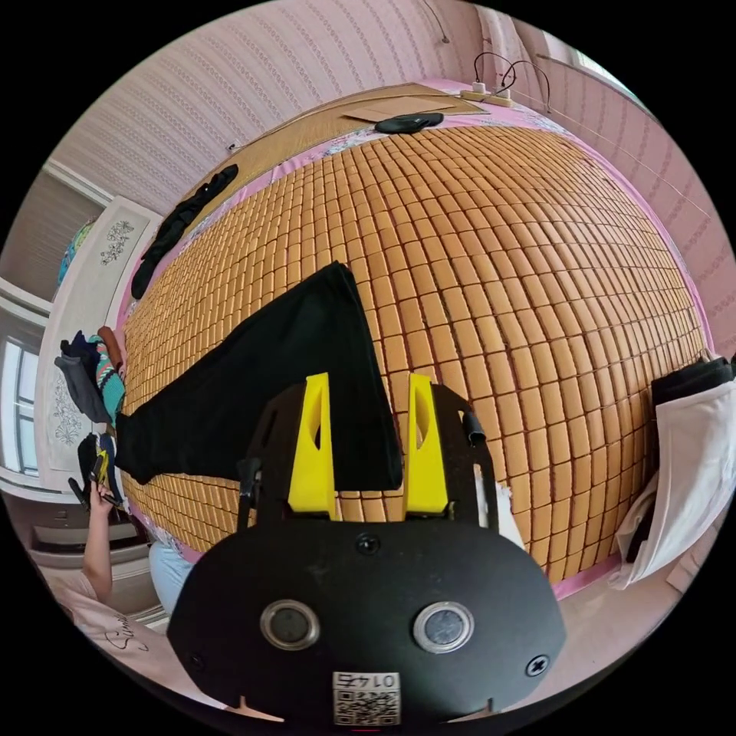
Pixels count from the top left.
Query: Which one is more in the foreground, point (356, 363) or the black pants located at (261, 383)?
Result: point (356, 363)
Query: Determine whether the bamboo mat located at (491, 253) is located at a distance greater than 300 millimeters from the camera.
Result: no
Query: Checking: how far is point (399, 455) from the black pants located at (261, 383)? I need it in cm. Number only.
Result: 20.1
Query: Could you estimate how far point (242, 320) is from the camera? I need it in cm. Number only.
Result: 30.5
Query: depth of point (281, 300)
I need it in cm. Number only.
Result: 28.1
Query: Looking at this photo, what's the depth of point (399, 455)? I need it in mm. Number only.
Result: 202
